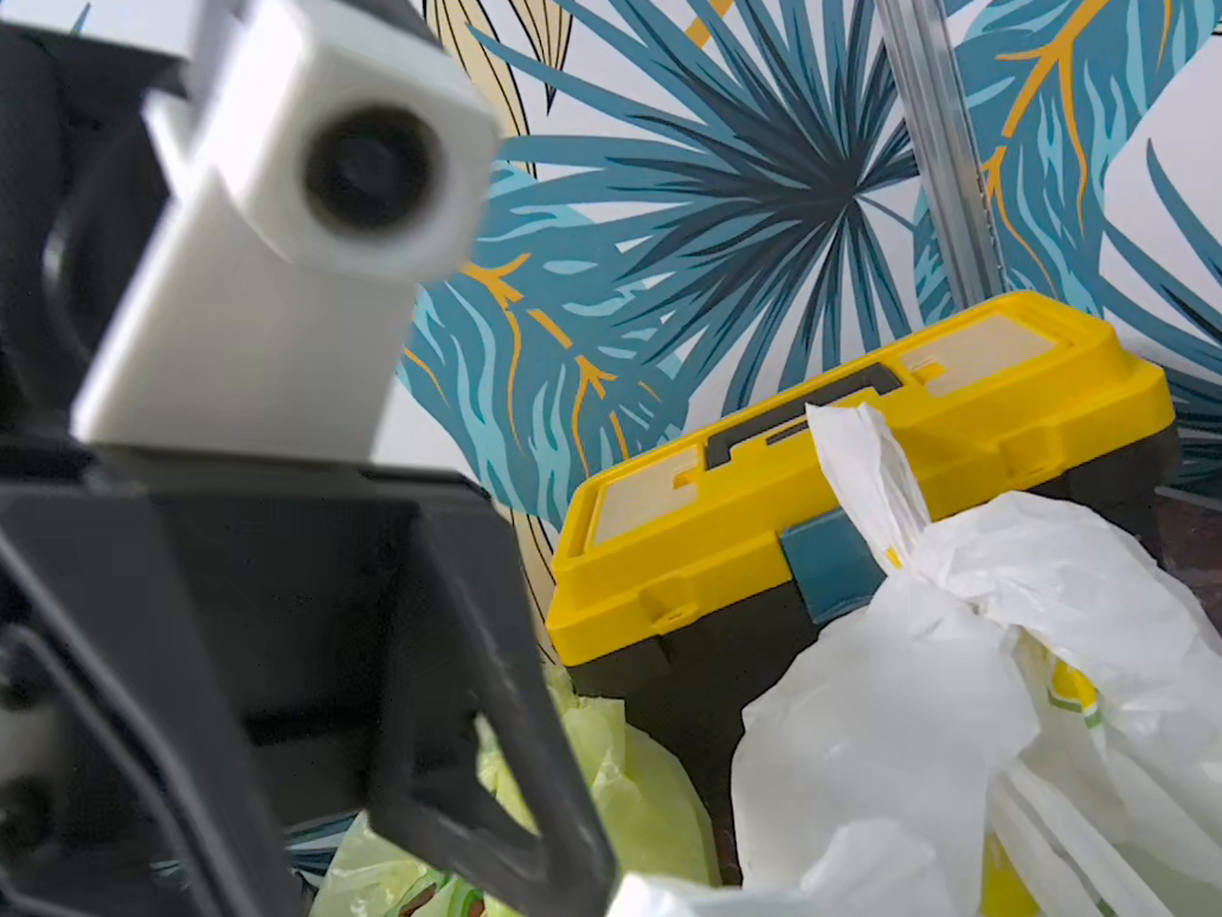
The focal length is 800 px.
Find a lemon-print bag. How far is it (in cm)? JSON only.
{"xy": [1029, 706], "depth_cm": 26.2}
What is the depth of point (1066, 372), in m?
0.410
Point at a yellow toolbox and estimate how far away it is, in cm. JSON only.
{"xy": [713, 558], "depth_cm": 44.3}
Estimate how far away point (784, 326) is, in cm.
66.9
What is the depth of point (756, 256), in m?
0.645
